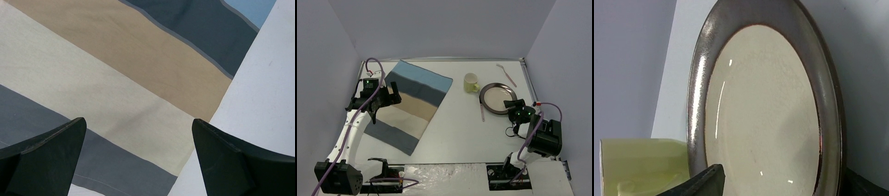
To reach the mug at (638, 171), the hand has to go left.
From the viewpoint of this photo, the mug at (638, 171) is 28.4cm away.
